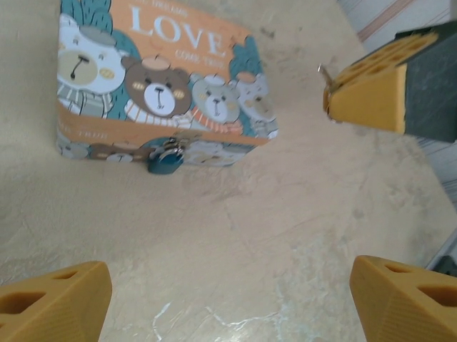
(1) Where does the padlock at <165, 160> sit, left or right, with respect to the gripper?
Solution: left
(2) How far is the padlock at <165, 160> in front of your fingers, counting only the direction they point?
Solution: 14.8 cm
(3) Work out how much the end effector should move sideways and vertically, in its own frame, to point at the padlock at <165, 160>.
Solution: 5.6 cm to the left / 2.5 cm down
